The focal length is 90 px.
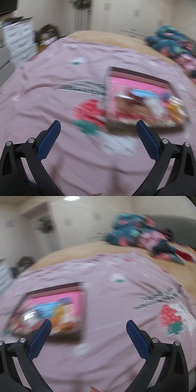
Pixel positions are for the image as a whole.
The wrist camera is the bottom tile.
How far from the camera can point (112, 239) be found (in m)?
1.15

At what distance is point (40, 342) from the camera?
0.07 m

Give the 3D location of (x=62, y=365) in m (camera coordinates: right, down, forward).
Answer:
(-0.077, 0.165, 0.153)

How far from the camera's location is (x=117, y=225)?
1.04m

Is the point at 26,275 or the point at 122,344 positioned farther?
the point at 26,275

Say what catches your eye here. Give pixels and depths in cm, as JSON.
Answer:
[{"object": "tan blanket", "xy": [127, 248], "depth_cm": 89.8}, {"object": "box", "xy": [74, 292], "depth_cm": 37.6}]

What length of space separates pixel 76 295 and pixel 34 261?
89.13 inches

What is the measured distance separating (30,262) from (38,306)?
2152 millimetres

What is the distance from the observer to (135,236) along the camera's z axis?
834 millimetres

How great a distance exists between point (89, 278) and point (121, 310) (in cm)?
24.2

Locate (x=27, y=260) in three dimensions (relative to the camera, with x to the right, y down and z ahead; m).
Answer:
(-1.739, -0.860, 1.689)

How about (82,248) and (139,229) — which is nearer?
(139,229)

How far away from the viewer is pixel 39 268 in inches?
32.20

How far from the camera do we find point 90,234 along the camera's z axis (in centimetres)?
219.6

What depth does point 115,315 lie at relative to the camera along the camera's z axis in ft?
0.84

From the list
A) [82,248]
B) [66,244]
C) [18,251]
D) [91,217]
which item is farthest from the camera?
[66,244]

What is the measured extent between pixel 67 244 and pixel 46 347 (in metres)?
2.72

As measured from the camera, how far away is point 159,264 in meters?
0.52
